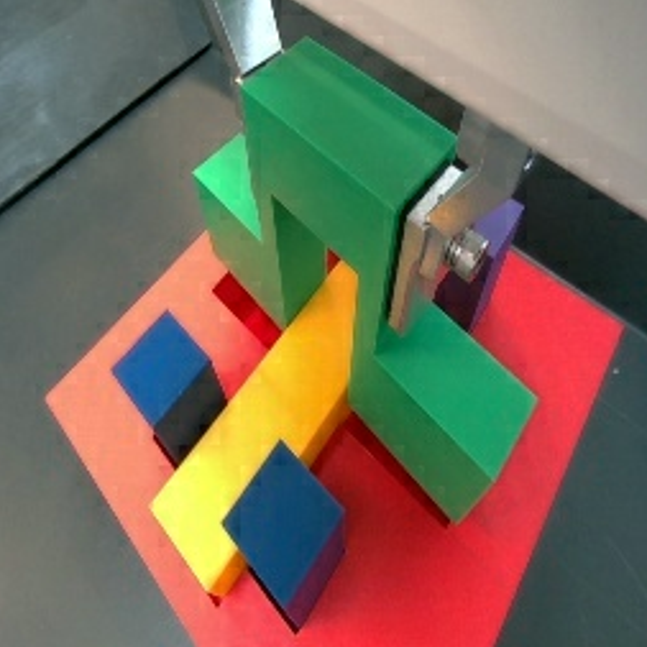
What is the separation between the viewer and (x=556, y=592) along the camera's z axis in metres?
0.217

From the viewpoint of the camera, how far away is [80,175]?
1.230 feet

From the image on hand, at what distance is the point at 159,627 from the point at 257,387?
0.124 metres

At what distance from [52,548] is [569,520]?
1.002 feet

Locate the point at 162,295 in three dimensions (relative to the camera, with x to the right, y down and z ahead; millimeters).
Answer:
(-100, -13, 244)

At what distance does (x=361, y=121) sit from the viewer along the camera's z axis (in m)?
0.119

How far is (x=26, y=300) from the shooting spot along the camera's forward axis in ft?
1.032

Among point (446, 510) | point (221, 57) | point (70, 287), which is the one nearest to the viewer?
point (446, 510)

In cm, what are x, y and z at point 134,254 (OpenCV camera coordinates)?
(-15.9, -4.4, 33.0)

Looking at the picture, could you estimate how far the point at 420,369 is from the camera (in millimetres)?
146

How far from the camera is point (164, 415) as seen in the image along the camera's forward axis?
0.501ft

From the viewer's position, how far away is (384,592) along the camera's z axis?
17.2 cm

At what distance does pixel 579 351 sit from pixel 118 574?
0.275m

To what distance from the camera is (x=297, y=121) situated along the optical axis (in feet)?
0.394

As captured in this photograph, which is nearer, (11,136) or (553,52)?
(553,52)

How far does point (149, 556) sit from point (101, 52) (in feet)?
1.258

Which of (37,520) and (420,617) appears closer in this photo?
(420,617)

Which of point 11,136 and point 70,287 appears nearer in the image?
point 70,287

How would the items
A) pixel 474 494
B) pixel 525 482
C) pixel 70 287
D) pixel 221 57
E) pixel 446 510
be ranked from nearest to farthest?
1. pixel 474 494
2. pixel 446 510
3. pixel 525 482
4. pixel 70 287
5. pixel 221 57

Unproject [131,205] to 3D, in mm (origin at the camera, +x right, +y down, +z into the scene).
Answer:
(-173, -80, 354)

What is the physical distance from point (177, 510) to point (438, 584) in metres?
0.113

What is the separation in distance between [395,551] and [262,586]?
62mm

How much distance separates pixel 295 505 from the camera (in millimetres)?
136
